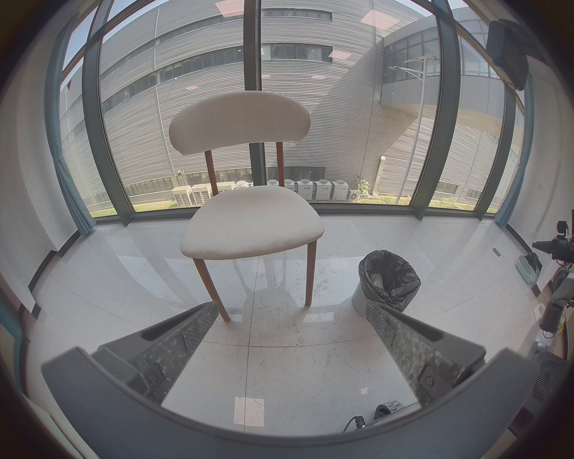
In this image, the depth of pixel (156, 232) is roughly 104.4 cm.
In this image, pixel (261, 86) is behind pixel (183, 242) by roughly 38.2 cm.
Pixel (311, 304) lies at roughly 68.0 cm from the camera.
Relative to the camera, pixel (345, 264) sits at a depth of 87.1 cm.
